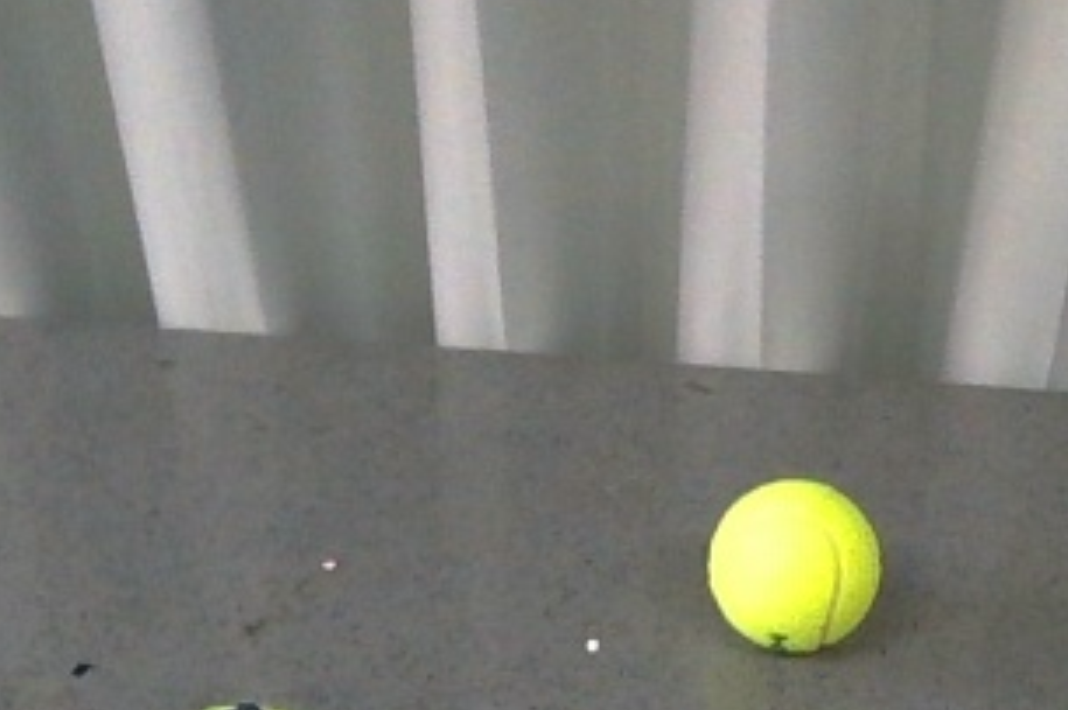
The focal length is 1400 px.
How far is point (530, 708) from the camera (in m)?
0.53
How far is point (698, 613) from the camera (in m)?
0.58
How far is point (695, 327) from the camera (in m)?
0.76
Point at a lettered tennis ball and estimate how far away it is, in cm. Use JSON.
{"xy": [796, 543], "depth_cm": 53.0}
